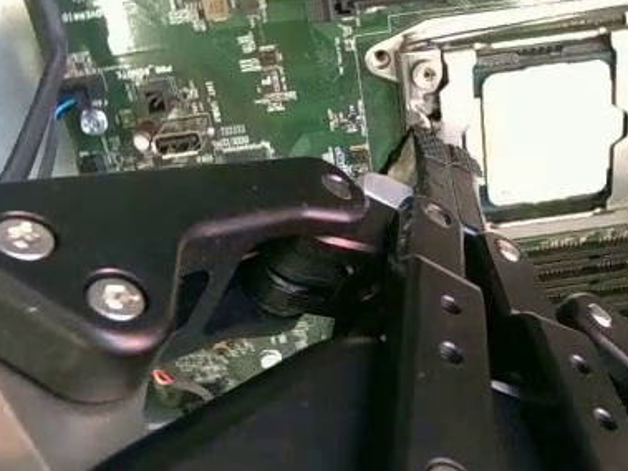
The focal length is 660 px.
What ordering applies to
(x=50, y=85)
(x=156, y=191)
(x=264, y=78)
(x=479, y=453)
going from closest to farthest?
1. (x=479, y=453)
2. (x=156, y=191)
3. (x=50, y=85)
4. (x=264, y=78)

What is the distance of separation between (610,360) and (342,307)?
0.046 meters

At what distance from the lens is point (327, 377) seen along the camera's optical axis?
0.079 meters

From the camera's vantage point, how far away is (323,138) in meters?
0.204

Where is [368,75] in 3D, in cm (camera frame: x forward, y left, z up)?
(19.4, -1.6, 4.8)

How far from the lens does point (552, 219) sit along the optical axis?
0.690 ft

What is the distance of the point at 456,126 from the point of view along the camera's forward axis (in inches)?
7.59

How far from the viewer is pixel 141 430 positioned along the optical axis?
7.2cm

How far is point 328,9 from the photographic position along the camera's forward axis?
0.548 ft

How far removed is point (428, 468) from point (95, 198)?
50mm

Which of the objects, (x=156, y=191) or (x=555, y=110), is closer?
(x=156, y=191)

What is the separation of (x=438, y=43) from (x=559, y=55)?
3.6cm

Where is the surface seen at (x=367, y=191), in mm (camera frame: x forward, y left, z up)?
(126, -10, 8)

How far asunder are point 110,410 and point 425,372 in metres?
0.034

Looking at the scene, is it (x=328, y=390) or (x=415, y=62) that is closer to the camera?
(x=328, y=390)

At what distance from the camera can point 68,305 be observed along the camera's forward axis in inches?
2.68

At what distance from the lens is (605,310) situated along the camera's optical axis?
116mm

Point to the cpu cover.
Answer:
[522, 45]
